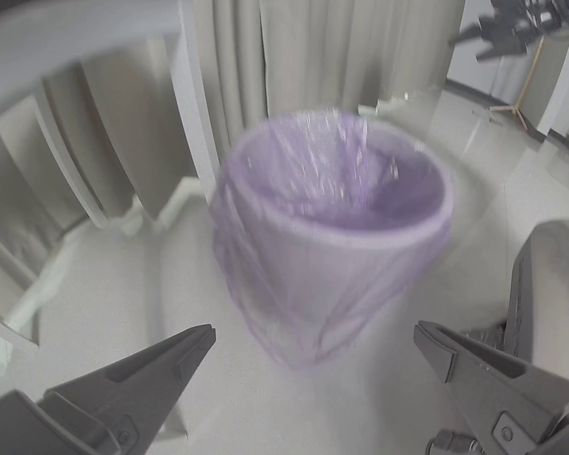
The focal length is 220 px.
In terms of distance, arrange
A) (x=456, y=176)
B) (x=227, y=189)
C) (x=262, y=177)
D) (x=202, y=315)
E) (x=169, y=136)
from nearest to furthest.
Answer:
(x=227, y=189), (x=262, y=177), (x=202, y=315), (x=169, y=136), (x=456, y=176)

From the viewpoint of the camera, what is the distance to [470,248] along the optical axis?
0.417 meters

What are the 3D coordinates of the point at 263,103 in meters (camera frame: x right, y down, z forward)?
(-0.055, -0.293, 0.471)

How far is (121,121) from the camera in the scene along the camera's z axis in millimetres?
312

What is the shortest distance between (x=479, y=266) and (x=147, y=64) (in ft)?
2.701

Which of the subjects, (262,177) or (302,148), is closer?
(262,177)

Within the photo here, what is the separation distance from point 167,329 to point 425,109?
59.83 inches

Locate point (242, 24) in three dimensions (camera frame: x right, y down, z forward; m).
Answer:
(-0.096, -0.399, 0.329)

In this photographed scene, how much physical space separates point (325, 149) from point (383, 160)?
8.7 centimetres

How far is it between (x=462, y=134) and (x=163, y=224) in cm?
131.8

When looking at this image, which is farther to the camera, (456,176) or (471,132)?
(471,132)

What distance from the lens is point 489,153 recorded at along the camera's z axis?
716mm

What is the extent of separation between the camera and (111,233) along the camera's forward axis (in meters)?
0.461

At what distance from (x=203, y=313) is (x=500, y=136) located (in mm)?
1674

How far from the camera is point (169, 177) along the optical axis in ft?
1.557

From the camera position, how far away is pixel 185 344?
0.078 m

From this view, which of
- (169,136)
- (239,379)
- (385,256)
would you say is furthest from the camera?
(169,136)

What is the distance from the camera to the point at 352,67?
2.166 feet

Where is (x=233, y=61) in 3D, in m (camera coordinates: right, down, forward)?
(-0.118, -0.356, 0.395)

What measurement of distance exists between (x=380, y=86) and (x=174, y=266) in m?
1.089

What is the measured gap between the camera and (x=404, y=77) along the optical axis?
3.133 ft

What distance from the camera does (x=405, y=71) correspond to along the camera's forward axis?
0.931 m
